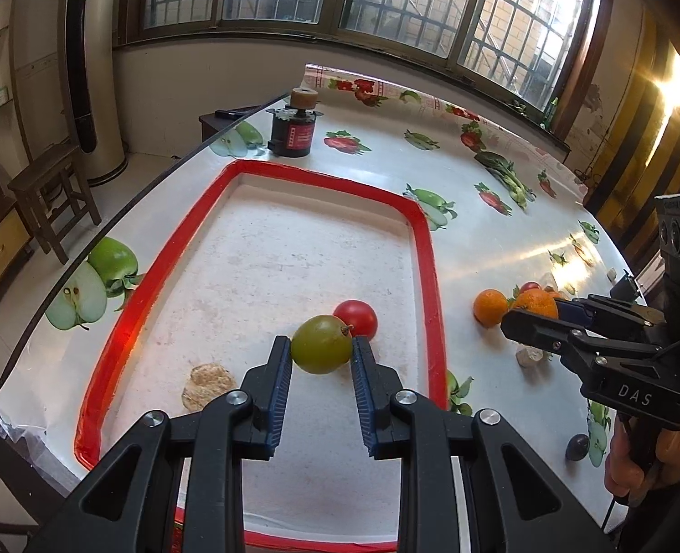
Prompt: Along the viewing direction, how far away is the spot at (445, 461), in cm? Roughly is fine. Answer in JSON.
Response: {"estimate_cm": 5}

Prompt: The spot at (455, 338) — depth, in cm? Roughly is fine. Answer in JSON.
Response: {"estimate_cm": 22}

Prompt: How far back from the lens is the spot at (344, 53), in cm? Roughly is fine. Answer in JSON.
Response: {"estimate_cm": 102}

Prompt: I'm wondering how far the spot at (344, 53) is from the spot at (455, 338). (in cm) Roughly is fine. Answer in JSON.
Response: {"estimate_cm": 136}

